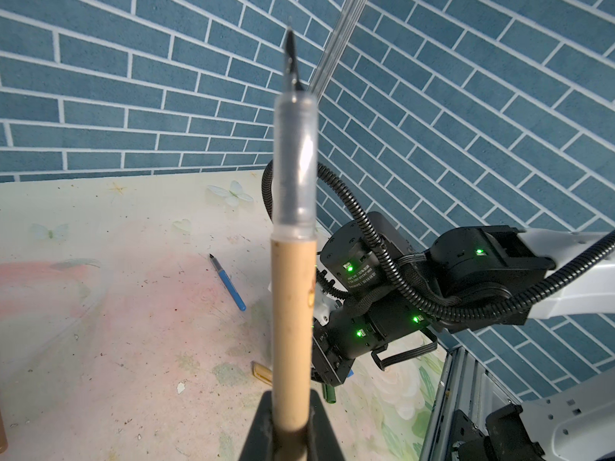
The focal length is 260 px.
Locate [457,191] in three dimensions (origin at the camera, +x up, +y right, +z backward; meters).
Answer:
(0.081, 0.346, -0.639)

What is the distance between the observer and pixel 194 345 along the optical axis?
346mm

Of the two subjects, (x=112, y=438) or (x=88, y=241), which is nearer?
(x=112, y=438)

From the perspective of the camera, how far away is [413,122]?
66.7 centimetres

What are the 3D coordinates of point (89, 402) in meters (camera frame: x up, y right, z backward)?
(-0.172, -0.235, -0.247)

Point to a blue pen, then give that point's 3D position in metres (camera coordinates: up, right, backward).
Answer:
(228, 283), at (-0.089, -0.141, -0.443)

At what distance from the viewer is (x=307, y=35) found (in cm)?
64.6

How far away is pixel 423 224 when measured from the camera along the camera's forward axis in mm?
692

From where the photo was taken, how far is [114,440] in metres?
0.237

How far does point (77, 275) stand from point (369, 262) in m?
0.386

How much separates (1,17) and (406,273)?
512 millimetres

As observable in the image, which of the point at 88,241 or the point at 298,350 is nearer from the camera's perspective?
the point at 298,350

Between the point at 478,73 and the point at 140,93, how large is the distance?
2.161 feet

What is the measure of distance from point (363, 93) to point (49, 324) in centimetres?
76.5

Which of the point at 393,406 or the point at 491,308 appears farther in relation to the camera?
the point at 393,406

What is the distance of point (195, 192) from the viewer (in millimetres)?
581

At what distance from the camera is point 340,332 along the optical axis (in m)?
0.270

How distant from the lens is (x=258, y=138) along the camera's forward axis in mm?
746
